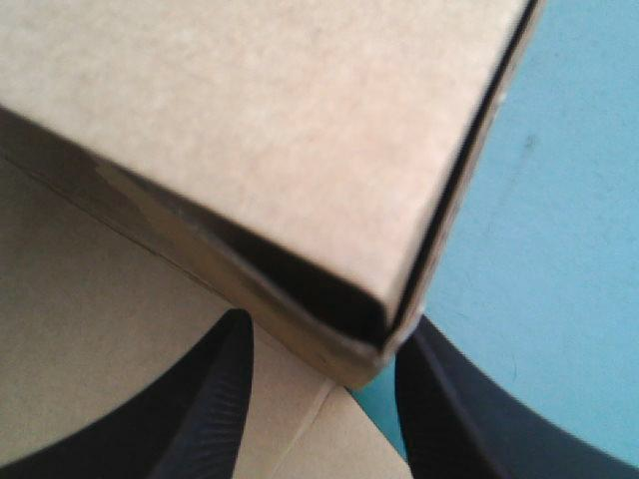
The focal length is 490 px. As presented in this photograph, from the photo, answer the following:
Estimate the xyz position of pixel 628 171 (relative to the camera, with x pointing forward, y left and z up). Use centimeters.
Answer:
(26.6, -16.6, 2.4)

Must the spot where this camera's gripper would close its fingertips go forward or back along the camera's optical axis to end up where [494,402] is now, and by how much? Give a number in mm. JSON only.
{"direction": "back", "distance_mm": 42}

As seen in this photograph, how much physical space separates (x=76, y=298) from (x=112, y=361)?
1.57 inches

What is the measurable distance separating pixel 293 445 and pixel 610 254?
185 millimetres

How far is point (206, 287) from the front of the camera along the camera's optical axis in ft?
0.861

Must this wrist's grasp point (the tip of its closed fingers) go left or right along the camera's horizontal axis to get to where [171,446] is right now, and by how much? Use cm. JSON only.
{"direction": "left", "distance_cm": 2.1}

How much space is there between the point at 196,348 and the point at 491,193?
0.693 feet

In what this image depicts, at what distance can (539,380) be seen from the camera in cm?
23.9

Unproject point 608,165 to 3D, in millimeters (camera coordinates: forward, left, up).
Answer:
(268, -156, 27)

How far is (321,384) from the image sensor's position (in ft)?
0.802

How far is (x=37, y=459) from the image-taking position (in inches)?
2.41

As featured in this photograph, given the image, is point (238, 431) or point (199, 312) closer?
point (238, 431)

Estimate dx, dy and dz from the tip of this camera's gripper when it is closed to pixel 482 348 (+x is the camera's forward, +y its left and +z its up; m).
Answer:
(0.123, -0.080, -0.033)

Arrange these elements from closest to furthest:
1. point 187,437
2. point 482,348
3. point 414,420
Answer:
point 187,437 < point 414,420 < point 482,348

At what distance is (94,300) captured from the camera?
264 mm

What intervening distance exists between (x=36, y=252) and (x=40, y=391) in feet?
0.240

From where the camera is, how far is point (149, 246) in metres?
0.271

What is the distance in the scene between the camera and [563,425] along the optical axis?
0.233 meters

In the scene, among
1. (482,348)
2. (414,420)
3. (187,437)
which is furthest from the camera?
(482,348)

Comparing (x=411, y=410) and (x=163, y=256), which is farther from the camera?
(x=163, y=256)

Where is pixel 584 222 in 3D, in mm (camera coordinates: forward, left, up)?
(260, -139, -3)

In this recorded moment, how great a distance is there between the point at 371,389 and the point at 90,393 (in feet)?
0.463

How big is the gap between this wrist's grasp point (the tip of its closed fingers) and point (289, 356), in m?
0.134

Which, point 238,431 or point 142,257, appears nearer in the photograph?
point 238,431

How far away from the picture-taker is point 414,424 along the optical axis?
3.99 inches

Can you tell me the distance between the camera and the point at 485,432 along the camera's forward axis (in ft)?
0.234

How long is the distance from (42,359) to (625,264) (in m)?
0.302
